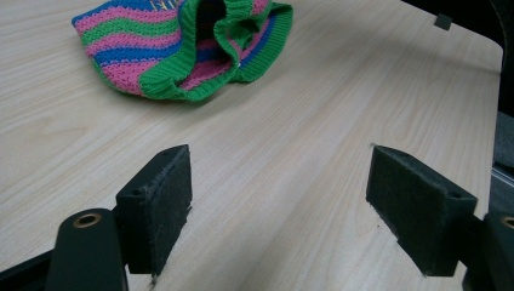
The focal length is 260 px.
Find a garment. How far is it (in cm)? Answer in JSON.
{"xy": [182, 49], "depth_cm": 19.5}
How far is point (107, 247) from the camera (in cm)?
5.6
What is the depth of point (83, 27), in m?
0.190
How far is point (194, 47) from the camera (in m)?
0.185
